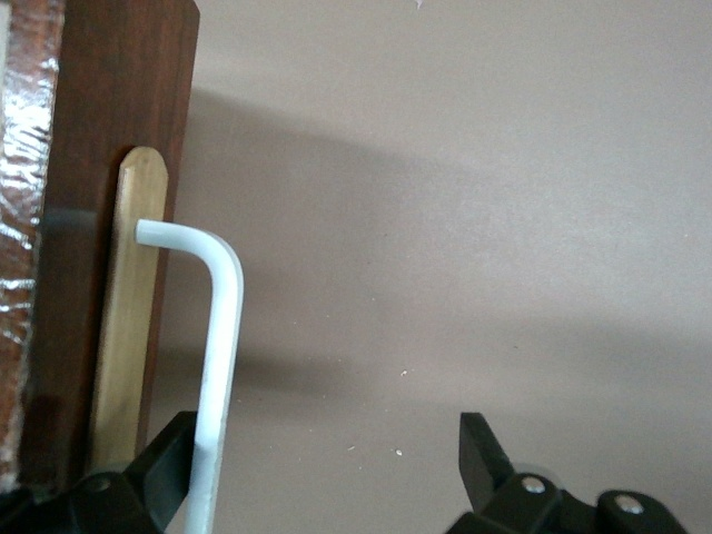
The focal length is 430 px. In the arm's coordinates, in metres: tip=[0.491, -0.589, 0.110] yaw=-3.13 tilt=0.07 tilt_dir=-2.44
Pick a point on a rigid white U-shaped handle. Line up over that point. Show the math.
Rigid white U-shaped handle: at (171, 236)
Going straight down, the gripper lands at: (334, 358)
Gap right in the image ≈ -0.045 m
Gap up in the image ≈ 0.076 m
Image right, in the arm's axes = (cos(yaw), sin(yaw)) = (cos(-3.13), sin(-3.13)) = (-1.000, -0.012)
Image up, in the arm's axes = (-sin(yaw), cos(yaw)) = (0.012, -1.000)
Move = gap right × image right + gap up × image up = -0.045 × (-1.000, -0.012) + 0.076 × (0.012, -1.000) = (0.046, -0.075) m
New position = tip + move = (0.491, -0.589) + (0.046, -0.075) = (0.537, -0.664) m
Length of the move = √(0.046² + (-0.075)²) = 0.088 m
Lined up already (within 0.02 m)? 0.088 ≥ 0.02, so no
